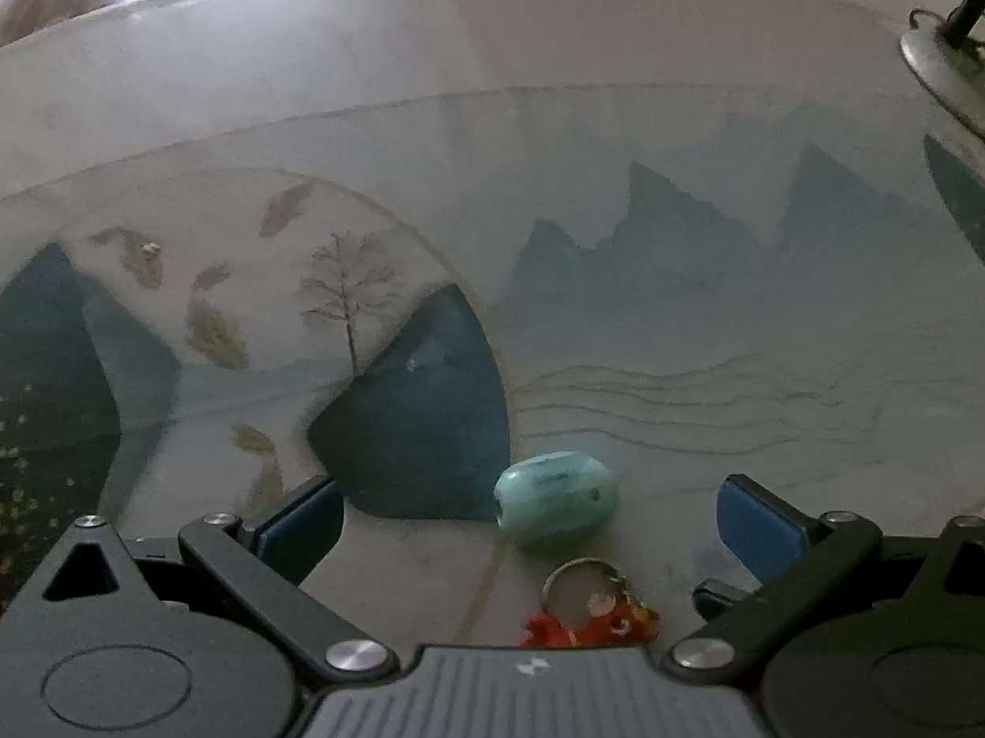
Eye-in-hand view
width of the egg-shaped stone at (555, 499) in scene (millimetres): 38
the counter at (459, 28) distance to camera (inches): 13
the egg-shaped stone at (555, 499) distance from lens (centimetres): 17
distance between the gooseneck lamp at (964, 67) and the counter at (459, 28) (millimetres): 506
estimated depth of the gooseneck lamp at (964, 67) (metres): 0.43
